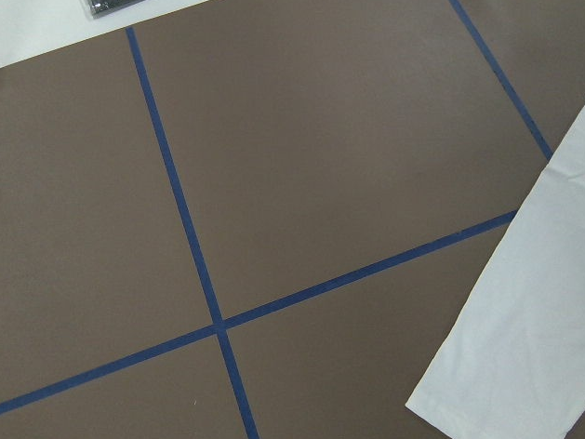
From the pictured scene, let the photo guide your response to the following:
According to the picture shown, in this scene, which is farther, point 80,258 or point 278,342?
point 80,258

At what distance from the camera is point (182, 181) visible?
485 millimetres

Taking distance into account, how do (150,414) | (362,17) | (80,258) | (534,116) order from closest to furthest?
(150,414), (80,258), (534,116), (362,17)

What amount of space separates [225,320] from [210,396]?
0.237ft

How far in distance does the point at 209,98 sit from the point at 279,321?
0.275 metres

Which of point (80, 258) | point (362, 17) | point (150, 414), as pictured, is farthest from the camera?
point (362, 17)

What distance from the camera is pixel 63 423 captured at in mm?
411

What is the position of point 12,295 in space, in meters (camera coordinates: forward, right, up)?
(0.452, -0.293, -0.079)

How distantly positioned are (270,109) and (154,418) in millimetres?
349

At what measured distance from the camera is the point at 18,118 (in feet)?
1.699

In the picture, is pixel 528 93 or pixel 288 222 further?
pixel 528 93

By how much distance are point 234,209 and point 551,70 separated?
0.409 metres

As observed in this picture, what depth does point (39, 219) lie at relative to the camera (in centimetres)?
47.7

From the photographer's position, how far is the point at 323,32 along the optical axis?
54.1cm

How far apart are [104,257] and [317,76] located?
1.045 feet

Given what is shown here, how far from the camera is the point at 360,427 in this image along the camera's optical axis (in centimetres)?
40.0

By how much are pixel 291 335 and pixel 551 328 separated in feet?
0.831

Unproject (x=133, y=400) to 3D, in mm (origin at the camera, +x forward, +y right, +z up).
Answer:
(415, -153, -174)

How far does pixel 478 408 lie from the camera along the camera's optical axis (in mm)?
401

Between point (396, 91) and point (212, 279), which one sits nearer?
point (212, 279)

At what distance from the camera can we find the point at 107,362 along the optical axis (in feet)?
1.402

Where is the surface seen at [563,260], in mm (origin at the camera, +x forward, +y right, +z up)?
(440, 276, -42)

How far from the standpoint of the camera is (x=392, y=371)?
0.415m
